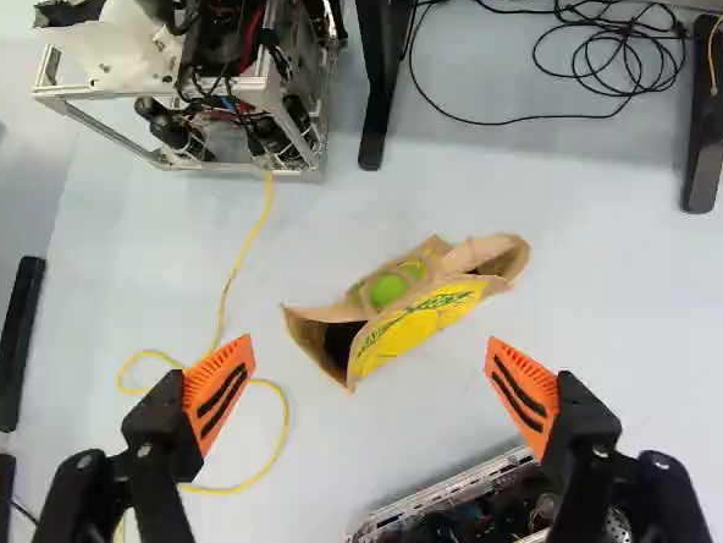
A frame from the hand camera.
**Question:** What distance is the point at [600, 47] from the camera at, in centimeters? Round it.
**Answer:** 81 centimeters from the camera.

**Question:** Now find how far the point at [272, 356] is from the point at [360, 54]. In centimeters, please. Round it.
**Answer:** Straight line: 94 centimeters.

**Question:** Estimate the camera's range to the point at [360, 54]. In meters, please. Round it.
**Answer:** The point at [360, 54] sits about 0.91 meters away.

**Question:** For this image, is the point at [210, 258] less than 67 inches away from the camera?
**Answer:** Yep.

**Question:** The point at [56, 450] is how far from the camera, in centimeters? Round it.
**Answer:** About 91 centimeters.

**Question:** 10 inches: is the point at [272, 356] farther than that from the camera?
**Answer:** Yep.

